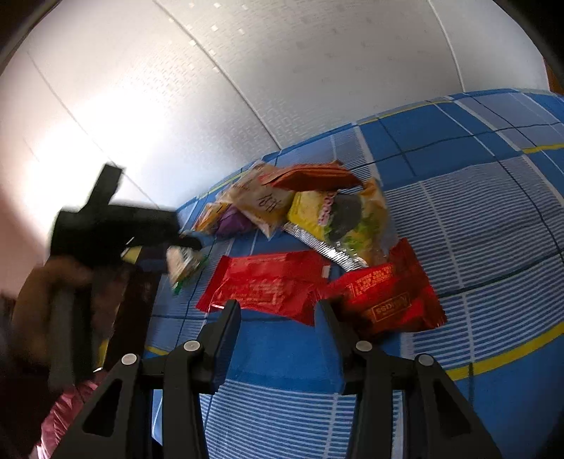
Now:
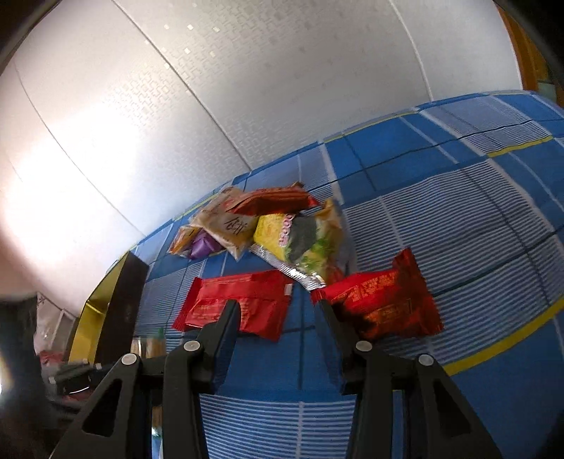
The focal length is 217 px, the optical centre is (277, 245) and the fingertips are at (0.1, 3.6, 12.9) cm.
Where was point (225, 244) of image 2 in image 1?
[256, 221]
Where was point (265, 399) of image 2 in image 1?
[294, 389]
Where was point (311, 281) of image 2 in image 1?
[353, 264]
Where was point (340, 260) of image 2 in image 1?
[384, 242]
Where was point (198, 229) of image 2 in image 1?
[227, 206]
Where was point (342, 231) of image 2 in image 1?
[387, 212]
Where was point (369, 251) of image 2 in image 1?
[411, 236]
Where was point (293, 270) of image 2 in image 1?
[332, 251]
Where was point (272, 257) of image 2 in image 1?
[309, 237]
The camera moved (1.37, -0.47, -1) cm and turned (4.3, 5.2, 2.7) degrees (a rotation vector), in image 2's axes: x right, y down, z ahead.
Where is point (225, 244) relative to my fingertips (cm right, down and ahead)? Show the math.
Match in image 1: (256, 221)
Lens distortion: too large to triangulate
Depth by eye ≈ 22.1 cm
Right of the camera = (x - centre x) * depth / focal length = (225 - 277) * 22.1 / 217 = -5.3 cm
Down from the camera = (y - centre y) * depth / focal length = (244 - 245) * 22.1 / 217 = -0.1 cm
From the fingertips = (right, down, depth) - fingertips = (-5.3, -0.1, 22.1) - (0.1, 3.6, 12.9) = (-5.4, -3.7, 9.2) cm
If I closed now, would that point be between the fingertips? no
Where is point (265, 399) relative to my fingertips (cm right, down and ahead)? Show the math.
Match in image 1: (294, 389)
Lens distortion: too large to triangulate
Depth by eye ≈ 11.7 cm
Right of the camera ≈ -0.8 cm
Down from the camera ≈ 10.2 cm
From the fingertips = (right, down, depth) - fingertips = (-0.8, 10.2, 11.7) - (0.1, 3.6, 12.9) = (-0.9, 6.6, -1.2) cm
If I closed now, would that point be between the fingertips? no
